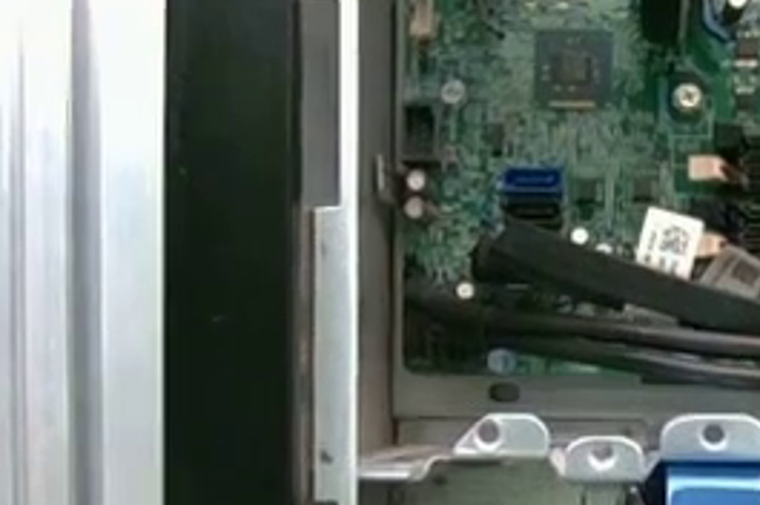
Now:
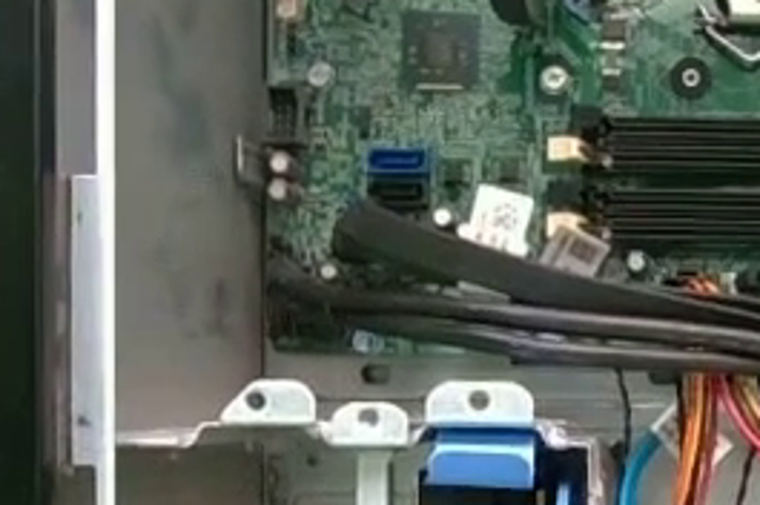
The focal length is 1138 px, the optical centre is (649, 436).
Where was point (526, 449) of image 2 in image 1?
[759, 482]
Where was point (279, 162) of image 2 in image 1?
[416, 180]
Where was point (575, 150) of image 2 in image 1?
[716, 169]
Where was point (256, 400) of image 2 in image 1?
[489, 433]
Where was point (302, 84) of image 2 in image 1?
[436, 102]
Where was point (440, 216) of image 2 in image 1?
[577, 235]
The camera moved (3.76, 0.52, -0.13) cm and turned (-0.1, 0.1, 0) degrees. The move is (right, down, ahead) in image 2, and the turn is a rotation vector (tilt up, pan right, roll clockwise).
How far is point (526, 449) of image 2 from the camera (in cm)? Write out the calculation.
In image 1: (759, 482)
Lens distortion: small
Corrected for the turn = (759, 482) rotated by (0.1, -0.1, 0) degrees = (757, 480)
Shift in x = 757 − 526 = 231 px
Pixels from centre = 757 − 649 = 108 px
Depth = (focal length × move right − pixels from centre × move ahead) ÷ shift = (1138 × 3.76 − 108 × (-0.13)) ÷ 231 = (4278.88 − (-14.04)) ÷ 231 = 4292.92 ÷ 231 = 18.6 cm
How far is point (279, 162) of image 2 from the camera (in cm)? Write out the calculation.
In image 1: (416, 180)
Lens distortion: small
Corrected for the turn = (416, 180) rotated by (0.1, -0.1, 0) degrees = (414, 178)
Shift in x = 414 − 279 = 135 px
Pixels from centre = 414 − 649 = -235 px
Depth = (focal length × move right − pixels from centre × move ahead) ÷ shift = (1138 × 3.76 − (-235) × (-0.13)) ÷ 135 = (4278.88 − 30.55) ÷ 135 = 4248.33 ÷ 135 = 31.5 cm
